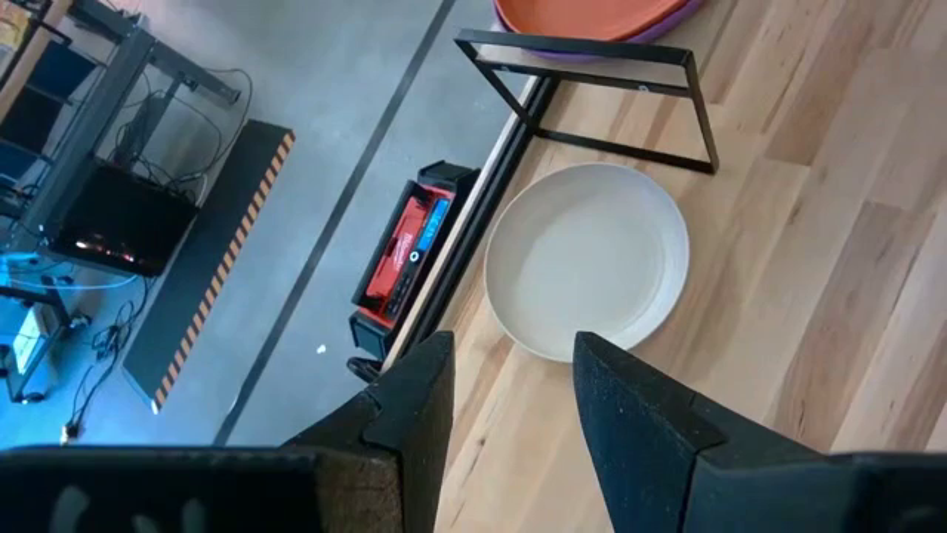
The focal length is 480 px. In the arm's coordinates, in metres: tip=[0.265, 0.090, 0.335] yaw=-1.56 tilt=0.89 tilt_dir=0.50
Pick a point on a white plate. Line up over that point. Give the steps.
White plate: at (589, 246)
Going straight down, the gripper lands at: (704, 440)
Error right in the picture: about -0.075 m
Error up in the picture: about 0.188 m
Picture right, in the arm's axes = (cos(yaw), sin(yaw)) = (cos(-1.56), sin(-1.56)) = (0.011, -1.000)
Picture up, in the arm's axes = (-sin(yaw), cos(yaw)) = (1.000, 0.011)
Move = error right * picture right + error up * picture up = -0.075 * (0.011, -1.000) + 0.188 * (1.000, 0.011) = (0.187, 0.077) m
Target = tip + move = (0.265, 0.090) + (0.187, 0.077) = (0.452, 0.167) m
Distance to move = sqrt(0.187^2 + 0.077^2) = 0.202 m
Lined up before the move (within 0.02 m)? 0.202 >= 0.02, so no
